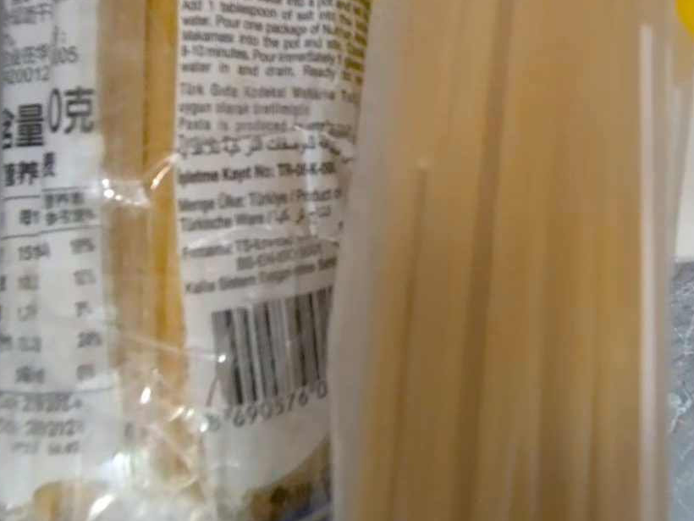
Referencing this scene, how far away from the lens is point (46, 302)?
0.410 ft

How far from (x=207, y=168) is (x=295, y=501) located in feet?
0.20

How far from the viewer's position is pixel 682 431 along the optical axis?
0.18m

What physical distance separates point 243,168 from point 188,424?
1.73 inches

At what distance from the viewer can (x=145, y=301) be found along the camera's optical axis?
0.12m

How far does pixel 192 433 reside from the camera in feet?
0.38

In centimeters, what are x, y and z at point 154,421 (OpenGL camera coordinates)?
(-3.2, -2.6, -11.7)

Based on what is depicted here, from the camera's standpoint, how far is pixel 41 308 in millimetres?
126

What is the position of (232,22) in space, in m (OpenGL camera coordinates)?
(-0.021, 0.042, -0.112)

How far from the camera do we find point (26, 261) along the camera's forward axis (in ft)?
0.42

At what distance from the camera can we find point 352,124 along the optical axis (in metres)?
0.12

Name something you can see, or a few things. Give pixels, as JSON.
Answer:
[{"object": "yellow-ended clear spaghetti bag", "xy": [509, 213]}]

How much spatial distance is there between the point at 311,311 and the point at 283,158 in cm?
2.8

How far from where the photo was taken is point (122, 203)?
117 mm
